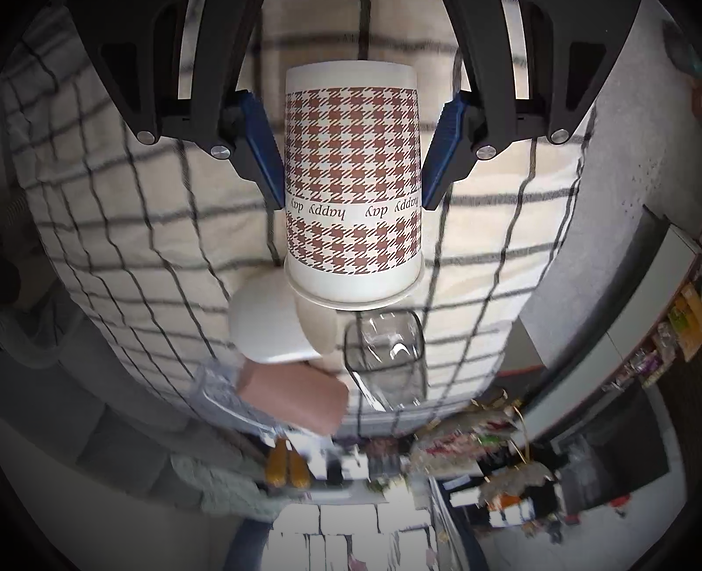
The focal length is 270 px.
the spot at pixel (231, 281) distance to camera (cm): 21
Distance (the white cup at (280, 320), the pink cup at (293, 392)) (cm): 12
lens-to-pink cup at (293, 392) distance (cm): 24
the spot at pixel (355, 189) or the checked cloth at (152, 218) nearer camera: spot at pixel (355, 189)
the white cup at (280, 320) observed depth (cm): 16
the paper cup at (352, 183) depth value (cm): 9
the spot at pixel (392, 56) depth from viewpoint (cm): 11
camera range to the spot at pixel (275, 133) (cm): 14
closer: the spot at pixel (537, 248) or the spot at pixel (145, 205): spot at pixel (145, 205)
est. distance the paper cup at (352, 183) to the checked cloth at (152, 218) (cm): 18
